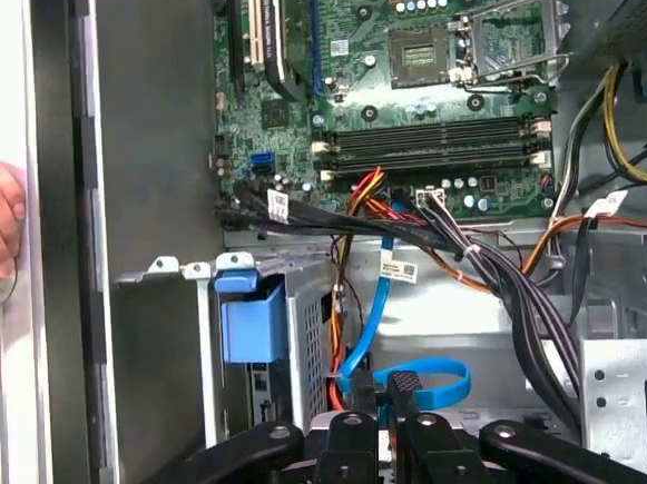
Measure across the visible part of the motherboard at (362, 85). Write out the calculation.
Real size ≈ 24.5 cm
Opposite edges: (216, 85), (550, 85)
Size in pixels = 550 − 216 = 334 px
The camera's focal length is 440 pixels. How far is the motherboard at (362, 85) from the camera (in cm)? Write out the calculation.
Depth = focal length × real size / size in pixels = 440 × 24.5 / 334 = 32.3 cm
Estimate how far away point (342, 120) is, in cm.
32.5
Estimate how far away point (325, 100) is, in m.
0.327
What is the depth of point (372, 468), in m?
0.090
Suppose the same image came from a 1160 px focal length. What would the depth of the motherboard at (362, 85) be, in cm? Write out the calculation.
Depth = focal length × real size / size in pixels = 1160 × 24.5 / 334 = 85.1 cm
